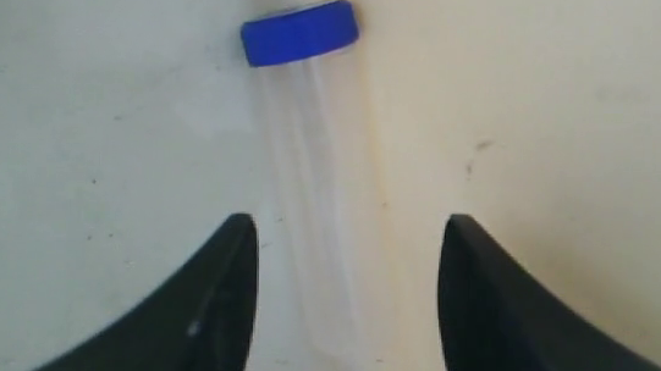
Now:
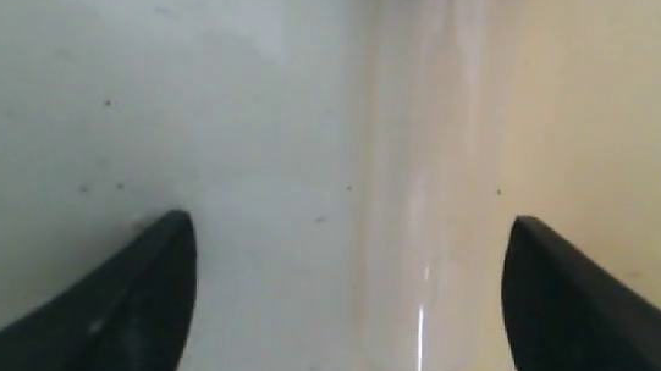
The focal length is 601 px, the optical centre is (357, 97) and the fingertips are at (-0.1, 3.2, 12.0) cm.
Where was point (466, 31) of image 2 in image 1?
[324, 91]
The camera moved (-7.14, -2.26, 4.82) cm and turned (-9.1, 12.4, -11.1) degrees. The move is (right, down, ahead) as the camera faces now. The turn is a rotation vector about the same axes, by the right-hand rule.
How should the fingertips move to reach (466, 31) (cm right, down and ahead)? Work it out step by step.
In image 1: (324, 91)
Lens distortion: small
Corrected for the turn = (324, 91) rotated by (9.1, -12.4, 11.1) degrees = (200, -27)
Parallax in x = 200 - 466 = -266 px
Pixels from centre = 200 - 357 = -157 px
Depth = (focal length × move right - pixels from centre × move ahead) / parallax = (601 × (-7.14) - (-157) × 4.82) / (-266) = (-4291.14 - (-756.74)) / (-266) = -3534.4 / (-266) = 13.3 cm
Right of the camera = (x - centre x) × depth / focal length = (466 - 357) × 13.3 / 601 = 2.4 cm
Down from the camera = (y - centre y) × depth / focal length = (31 - 97) × 13.3 / 601 = -1.5 cm
Offset = (right, down, depth) - fingertips = (2.4, -1.5, 13.3) - (-0.1, 3.2, 12.0) = (2.5, -4.7, 1.3) cm
Between the fingers? no
